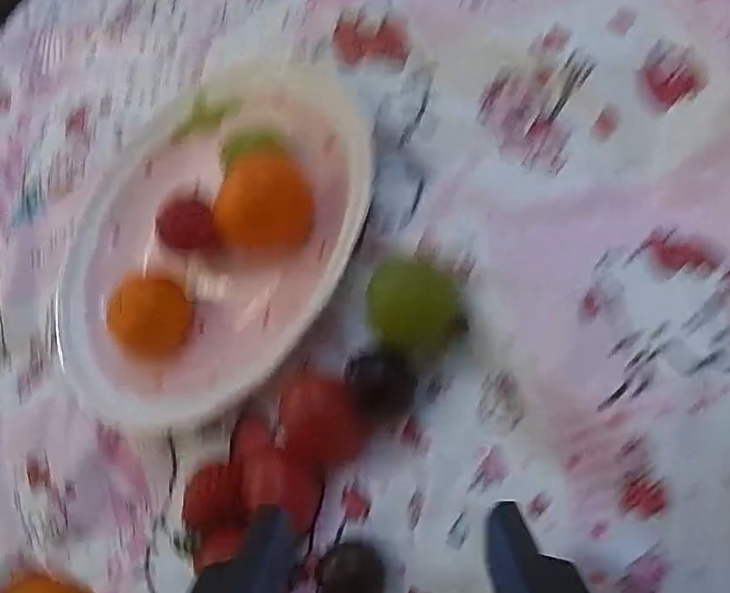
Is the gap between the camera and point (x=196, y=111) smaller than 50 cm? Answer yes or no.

Yes

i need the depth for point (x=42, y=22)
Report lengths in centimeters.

47 cm.

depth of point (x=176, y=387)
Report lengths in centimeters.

That's 23 cm.

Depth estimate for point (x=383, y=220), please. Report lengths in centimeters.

Point (x=383, y=220) sits about 21 cm away.

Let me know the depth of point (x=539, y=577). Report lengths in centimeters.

That's 8 cm.

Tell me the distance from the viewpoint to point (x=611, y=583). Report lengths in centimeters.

The camera is 12 cm from point (x=611, y=583).

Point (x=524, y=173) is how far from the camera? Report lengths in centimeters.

19 cm, roughly.

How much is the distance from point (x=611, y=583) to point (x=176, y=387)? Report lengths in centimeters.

Straight line: 20 cm.

